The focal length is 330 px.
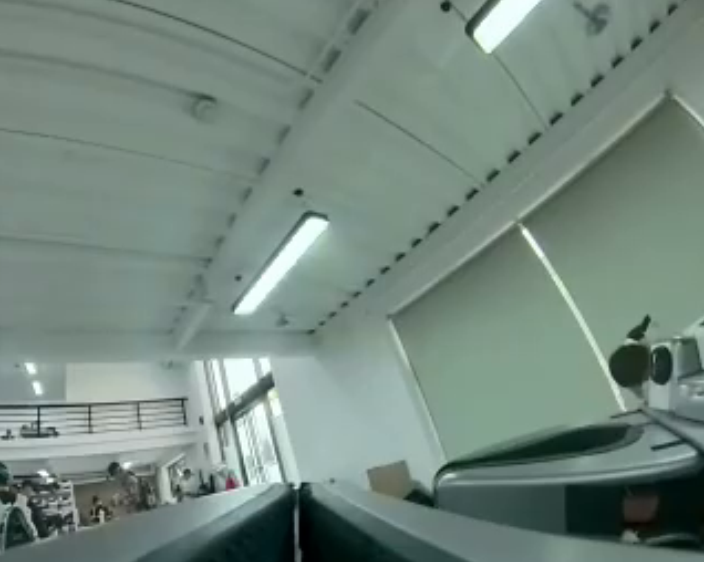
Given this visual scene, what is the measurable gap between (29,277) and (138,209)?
117.7cm

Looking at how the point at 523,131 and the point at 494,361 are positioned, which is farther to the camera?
the point at 494,361

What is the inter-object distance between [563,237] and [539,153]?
83.7 cm

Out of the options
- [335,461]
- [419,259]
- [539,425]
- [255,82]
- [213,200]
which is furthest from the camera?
[335,461]

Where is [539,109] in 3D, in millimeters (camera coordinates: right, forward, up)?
(1669, 2728, 1526)

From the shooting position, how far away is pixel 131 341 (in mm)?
3102

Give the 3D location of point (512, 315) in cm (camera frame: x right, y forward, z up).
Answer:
(169.2, 342.0, -33.1)

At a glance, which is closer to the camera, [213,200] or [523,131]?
[213,200]

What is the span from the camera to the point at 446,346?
3860 millimetres

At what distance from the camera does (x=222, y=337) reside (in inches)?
154.44

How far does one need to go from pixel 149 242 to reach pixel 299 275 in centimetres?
162.9

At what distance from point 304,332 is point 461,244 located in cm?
254.5

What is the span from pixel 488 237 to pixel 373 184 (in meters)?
1.472

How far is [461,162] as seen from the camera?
299.0 centimetres

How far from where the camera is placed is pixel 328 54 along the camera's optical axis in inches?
68.51

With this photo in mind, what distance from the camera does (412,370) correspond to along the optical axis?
410.0 cm

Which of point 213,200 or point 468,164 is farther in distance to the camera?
point 468,164

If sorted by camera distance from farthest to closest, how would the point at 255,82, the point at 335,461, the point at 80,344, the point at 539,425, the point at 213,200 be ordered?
the point at 335,461 > the point at 539,425 > the point at 80,344 > the point at 213,200 > the point at 255,82

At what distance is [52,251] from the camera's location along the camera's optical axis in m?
1.888

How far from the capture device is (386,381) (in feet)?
13.639

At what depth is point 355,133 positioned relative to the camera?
2.294 metres

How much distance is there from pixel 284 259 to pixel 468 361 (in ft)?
7.965

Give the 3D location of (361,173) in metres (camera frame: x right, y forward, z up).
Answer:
(0.089, 2.653, 0.855)
